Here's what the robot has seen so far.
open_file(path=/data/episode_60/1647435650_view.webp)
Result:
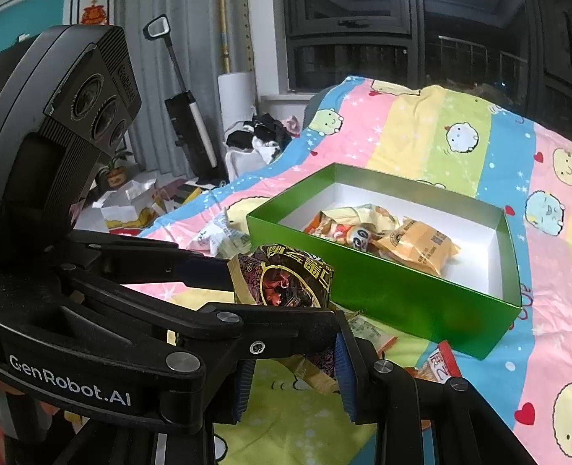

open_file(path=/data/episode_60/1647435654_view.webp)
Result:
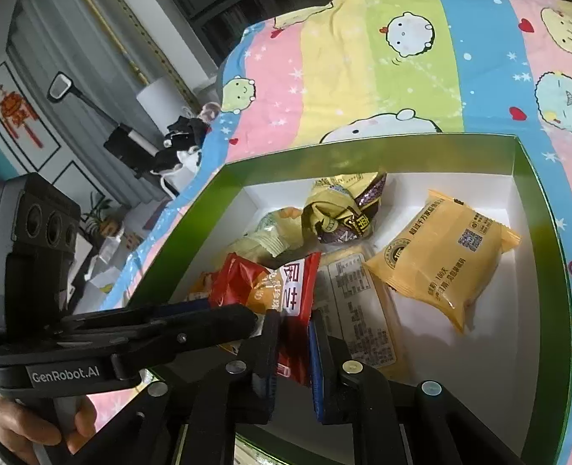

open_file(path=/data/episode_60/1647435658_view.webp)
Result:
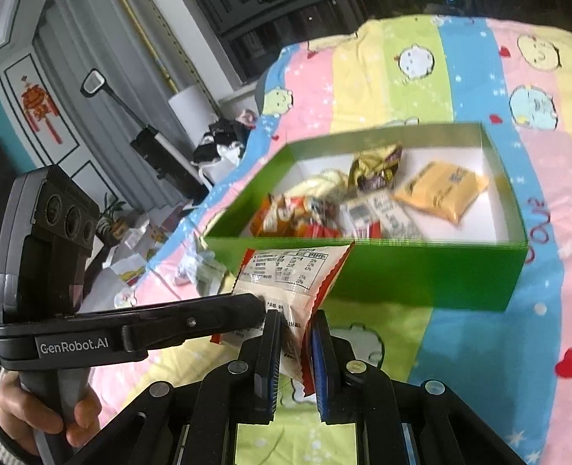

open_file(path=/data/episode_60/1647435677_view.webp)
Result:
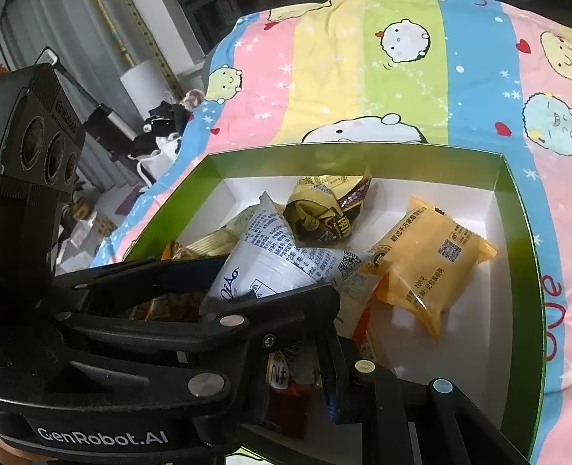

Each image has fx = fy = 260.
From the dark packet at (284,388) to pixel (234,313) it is 0.088 meters.
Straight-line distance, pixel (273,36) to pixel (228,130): 0.193 meters.
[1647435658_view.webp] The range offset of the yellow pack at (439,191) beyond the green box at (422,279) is 0.065 meters.
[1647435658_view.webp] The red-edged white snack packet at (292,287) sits 0.122 meters from the camera.
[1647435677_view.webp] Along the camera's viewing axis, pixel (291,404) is 0.124 meters out.
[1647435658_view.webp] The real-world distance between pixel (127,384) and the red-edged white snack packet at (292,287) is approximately 0.269 meters.
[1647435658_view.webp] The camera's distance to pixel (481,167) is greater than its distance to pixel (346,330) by 0.046 meters.
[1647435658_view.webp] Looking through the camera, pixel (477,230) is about 0.198 meters away.
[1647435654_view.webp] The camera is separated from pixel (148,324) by 0.095 meters.
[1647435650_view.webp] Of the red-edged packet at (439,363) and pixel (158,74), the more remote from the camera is pixel (158,74).
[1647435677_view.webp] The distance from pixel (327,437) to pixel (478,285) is 0.144 meters.
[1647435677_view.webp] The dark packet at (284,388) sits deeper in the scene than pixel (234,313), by 0.058 meters.
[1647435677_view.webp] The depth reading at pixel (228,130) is 0.410 meters.
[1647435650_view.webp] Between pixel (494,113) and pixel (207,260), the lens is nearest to pixel (207,260).
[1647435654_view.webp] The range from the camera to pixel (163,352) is 0.093 meters.
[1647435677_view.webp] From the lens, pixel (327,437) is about 0.112 meters away.
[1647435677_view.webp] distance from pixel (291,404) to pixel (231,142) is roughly 0.382 meters
